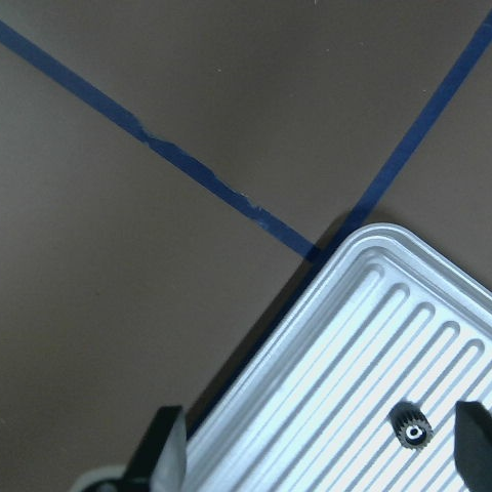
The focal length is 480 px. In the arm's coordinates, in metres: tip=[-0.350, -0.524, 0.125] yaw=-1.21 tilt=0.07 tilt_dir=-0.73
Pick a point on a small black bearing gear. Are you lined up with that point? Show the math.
Small black bearing gear: pixel (413, 429)
Where the gripper would land: (289, 326)
Gap right in the image ≈ 0.076 m
Gap up in the image ≈ -0.069 m
Image right, in the arm's axes = (cos(yaw), sin(yaw)) = (cos(-1.21), sin(-1.21)) = (0.353, -0.936)
Image up, in the arm's axes = (-sin(yaw), cos(yaw)) = (0.936, 0.353)
Move = gap right · image right + gap up · image up = 0.076 · (0.353, -0.936) + (-0.069) · (0.936, 0.353) = (-0.038, -0.095) m
Target = tip + move = (-0.350, -0.524) + (-0.038, -0.095) = (-0.388, -0.619) m
Length of the move = √((-0.038)² + (-0.095)²) = 0.102 m
Lined up (within 0.02 m)? 0.102 ≥ 0.02, so no
